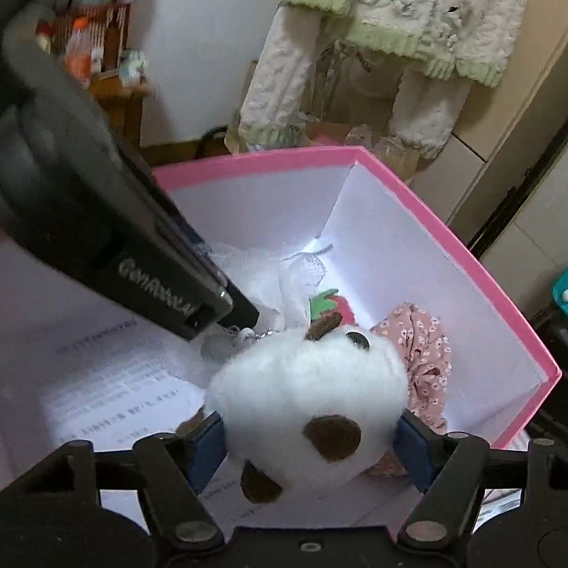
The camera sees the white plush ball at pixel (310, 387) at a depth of 12.3 cm.
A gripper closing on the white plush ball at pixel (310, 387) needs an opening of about 7.0 cm.
